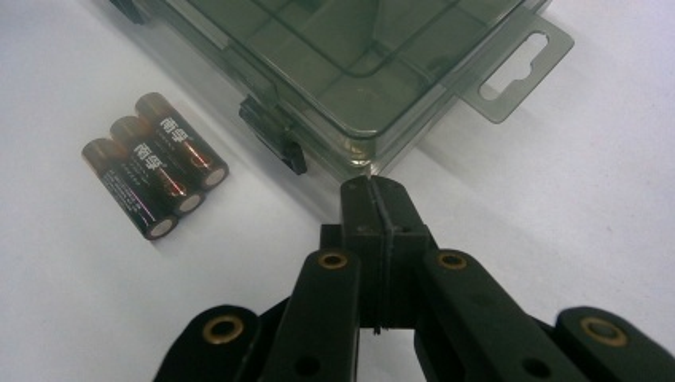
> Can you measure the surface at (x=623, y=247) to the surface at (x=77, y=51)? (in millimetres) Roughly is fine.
262 mm.
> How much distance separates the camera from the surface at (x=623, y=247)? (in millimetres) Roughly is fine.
129 mm.
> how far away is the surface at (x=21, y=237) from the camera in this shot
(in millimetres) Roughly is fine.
150 mm.
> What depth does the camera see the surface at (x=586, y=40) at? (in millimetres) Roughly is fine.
154 mm.
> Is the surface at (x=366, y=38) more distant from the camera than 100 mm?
Yes.
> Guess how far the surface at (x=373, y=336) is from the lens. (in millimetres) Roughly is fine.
127 mm.
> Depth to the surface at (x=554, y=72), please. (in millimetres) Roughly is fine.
151 mm.
